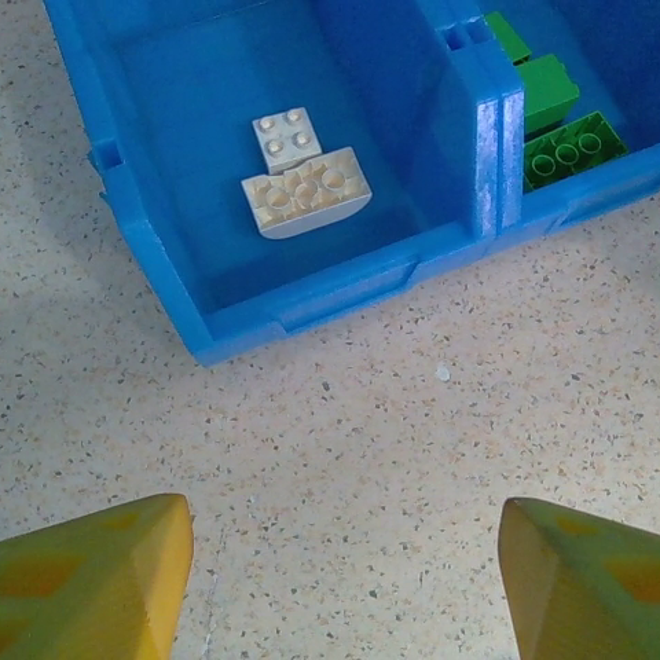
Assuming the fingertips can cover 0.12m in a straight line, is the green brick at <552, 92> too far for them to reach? yes
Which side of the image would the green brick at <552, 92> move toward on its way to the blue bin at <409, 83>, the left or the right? left
